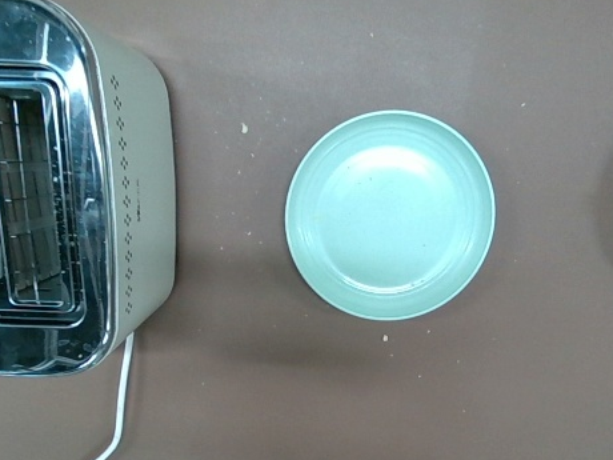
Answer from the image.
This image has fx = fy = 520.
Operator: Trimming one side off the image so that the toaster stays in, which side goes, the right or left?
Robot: right
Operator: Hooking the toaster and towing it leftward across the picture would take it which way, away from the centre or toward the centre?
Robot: away from the centre
